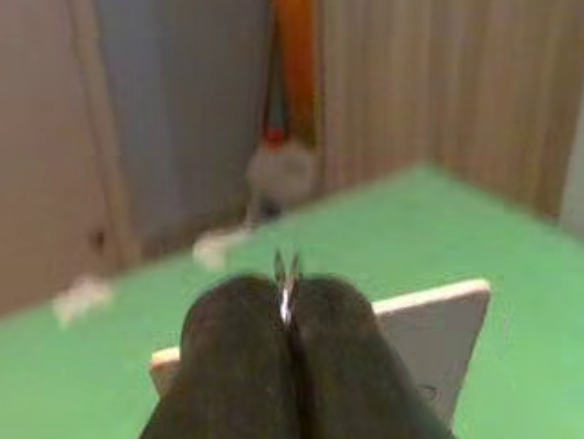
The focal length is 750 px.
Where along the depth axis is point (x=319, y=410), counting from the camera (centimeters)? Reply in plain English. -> It's roughly 6.8 cm from the lens.
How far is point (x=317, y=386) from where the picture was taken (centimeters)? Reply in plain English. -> Maybe 7.1 cm.
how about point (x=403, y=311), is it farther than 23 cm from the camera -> No
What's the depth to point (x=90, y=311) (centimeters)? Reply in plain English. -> Around 54.4 cm.
